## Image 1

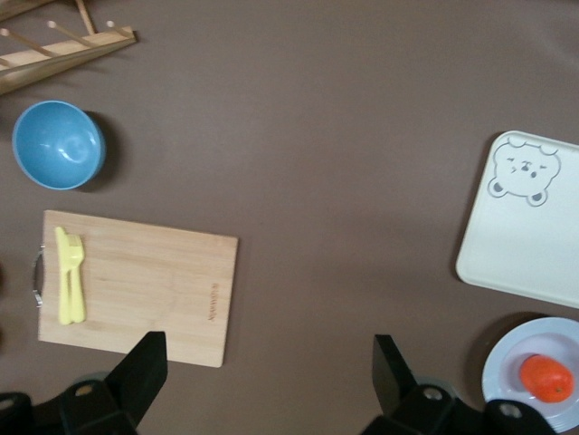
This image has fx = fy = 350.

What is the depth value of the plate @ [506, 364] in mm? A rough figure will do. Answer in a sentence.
Measured from the camera, the plate @ [506, 364] is 625 mm away.
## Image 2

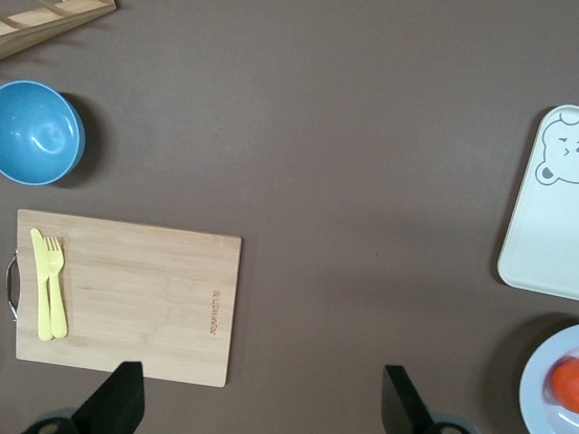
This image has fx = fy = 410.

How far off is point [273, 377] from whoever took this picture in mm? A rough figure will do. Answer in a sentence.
In camera coordinates, point [273, 377] has a depth of 625 mm.
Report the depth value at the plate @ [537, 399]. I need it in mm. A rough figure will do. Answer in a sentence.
Seen from the camera, the plate @ [537, 399] lies at a depth of 605 mm.
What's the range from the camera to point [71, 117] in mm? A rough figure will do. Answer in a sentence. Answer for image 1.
Point [71, 117] is at a depth of 555 mm.
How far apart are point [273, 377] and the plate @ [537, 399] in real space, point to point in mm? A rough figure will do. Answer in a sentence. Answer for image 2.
A straight line from point [273, 377] to the plate @ [537, 399] would be 408 mm long.
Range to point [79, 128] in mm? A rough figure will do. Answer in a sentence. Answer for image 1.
Relative to the camera, point [79, 128] sits at a depth of 564 mm.
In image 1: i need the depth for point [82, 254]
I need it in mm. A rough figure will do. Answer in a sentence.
The camera sees point [82, 254] at a depth of 595 mm.
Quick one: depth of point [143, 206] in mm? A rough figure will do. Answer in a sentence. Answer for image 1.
Point [143, 206] has a depth from the camera of 598 mm.
